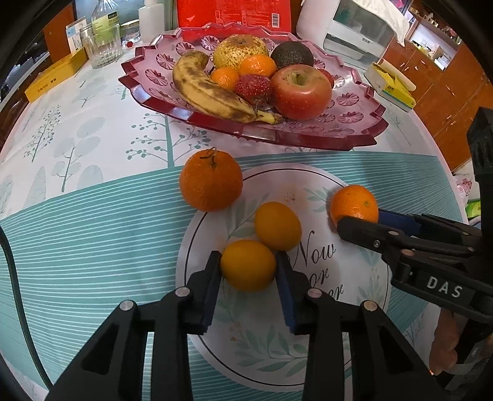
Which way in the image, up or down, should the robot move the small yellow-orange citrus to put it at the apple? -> up
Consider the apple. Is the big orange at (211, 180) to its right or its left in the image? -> left
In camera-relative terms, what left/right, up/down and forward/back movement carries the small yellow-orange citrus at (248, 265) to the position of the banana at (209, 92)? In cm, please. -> left by 3.2 cm, up by 13.0 cm, forward by 3.3 cm
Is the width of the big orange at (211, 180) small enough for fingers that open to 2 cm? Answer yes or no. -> no
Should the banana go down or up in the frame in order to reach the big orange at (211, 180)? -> down
